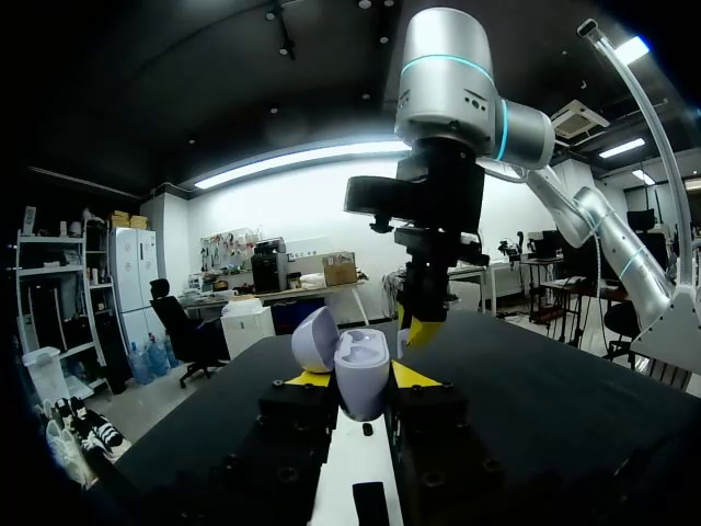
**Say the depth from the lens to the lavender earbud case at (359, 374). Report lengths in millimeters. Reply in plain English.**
The lavender earbud case at (359, 374) lies at roughly 100 mm from the camera.

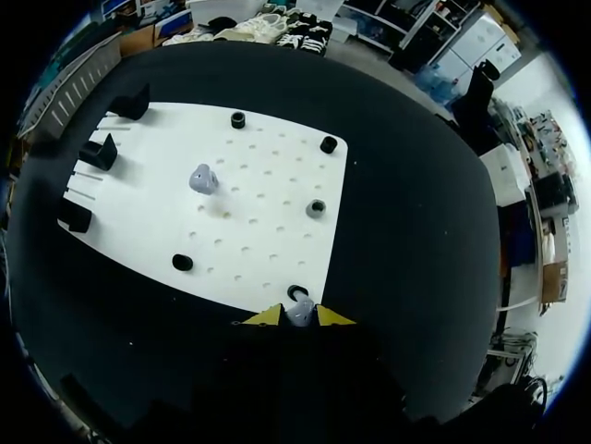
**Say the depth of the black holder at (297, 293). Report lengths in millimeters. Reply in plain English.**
The black holder at (297, 293) lies at roughly 119 mm from the camera.

